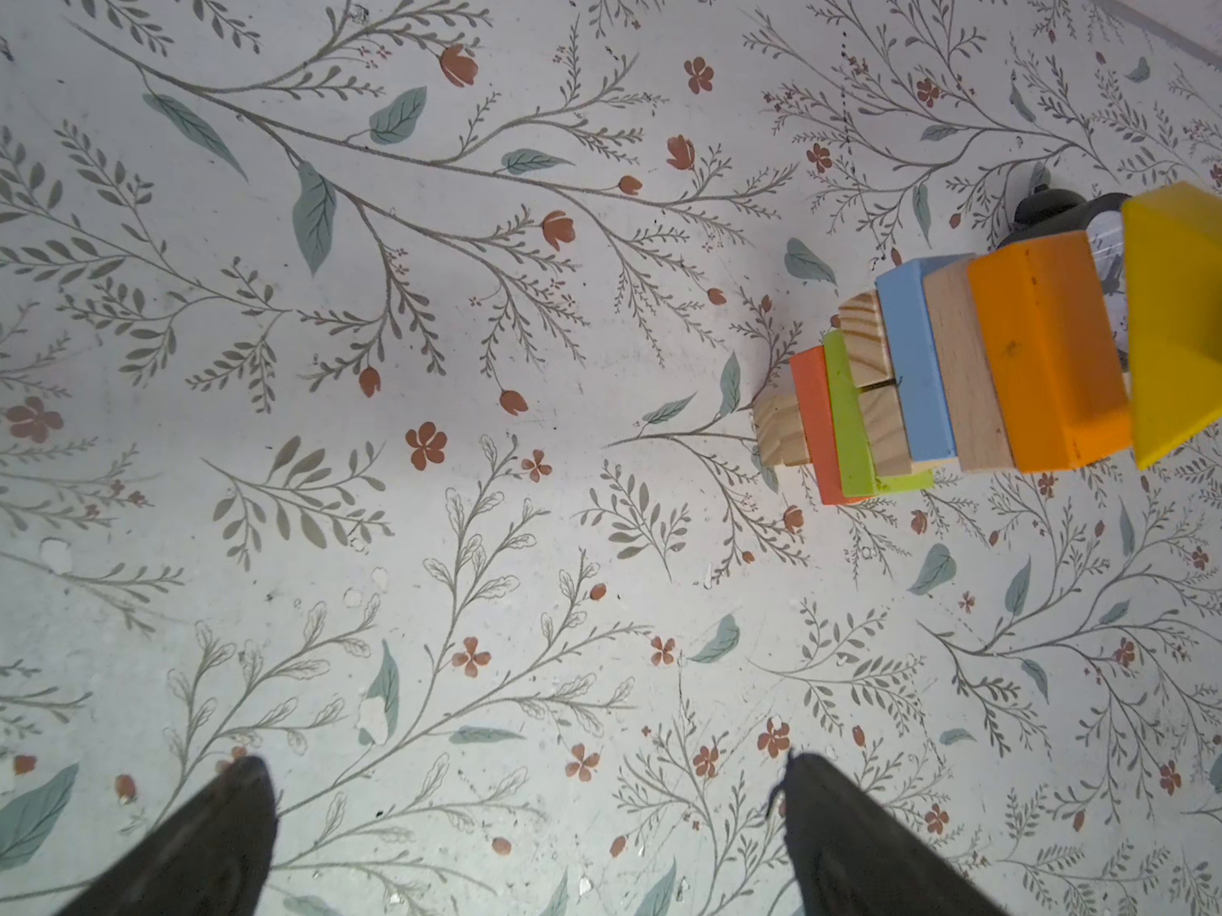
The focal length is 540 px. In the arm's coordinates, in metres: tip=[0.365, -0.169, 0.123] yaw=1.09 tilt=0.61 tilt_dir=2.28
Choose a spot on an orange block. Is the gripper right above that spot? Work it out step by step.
Orange block: pixel (1050, 350)
Where the gripper would land: (453, 648)
Gap right in the image ≈ 0.143 m
Gap up in the image ≈ 0.086 m
Image right, in the arm's axes = (cos(yaw), sin(yaw)) = (cos(1.09), sin(1.09)) = (0.462, 0.887)
Image up, in the arm's axes = (-sin(yaw), cos(yaw)) = (-0.887, 0.462)
Move = gap right × image right + gap up × image up = 0.143 × (0.462, 0.887) + 0.086 × (-0.887, 0.462) = (-0.010, 0.167) m
Goal = tip + move = (0.365, -0.169) + (-0.010, 0.167) = (0.355, -0.002) m
Length of the move = √((-0.010)² + 0.167²) = 0.167 m
Lined up (within 0.02 m)? 0.167 ≥ 0.02, so no
